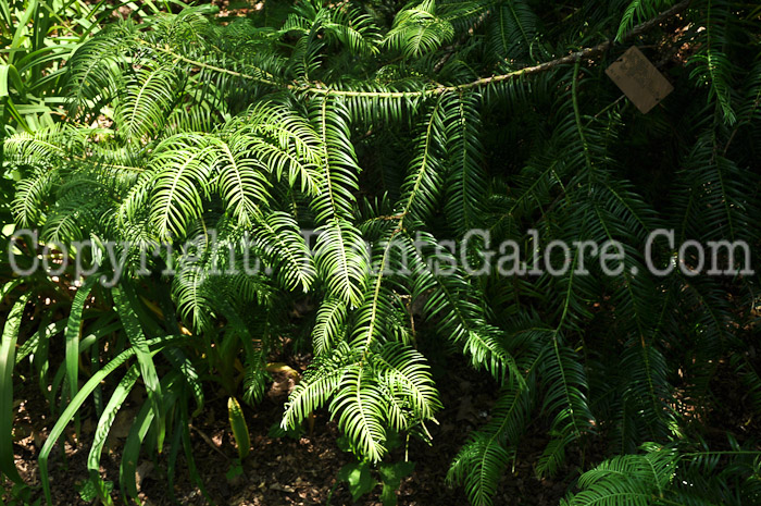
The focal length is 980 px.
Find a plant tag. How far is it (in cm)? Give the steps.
Pixel: (639, 79)
Endpoints: (619, 58), (659, 101)
Size in pixels = √((659 - 619)² + (101 - 58)²) = 59 px
Actual size ≈ 7.8 cm
Depth = focal length · actual size / size in pixels = 980 · 7.8 / 59 = 129.6 cm
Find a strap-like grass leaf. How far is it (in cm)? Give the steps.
Pixel: (142, 359)
Endpoints: (119, 289), (160, 451)
Size in pixels = √((160 - 119)² + (451 - 289)²) = 167 px
Actual size ≈ 25.3 cm
Depth = focal length · actual size / size in pixels = 980 · 25.3 / 167 = 148.5 cm
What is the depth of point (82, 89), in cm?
121.1
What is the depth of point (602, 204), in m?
1.262
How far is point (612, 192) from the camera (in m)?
1.260
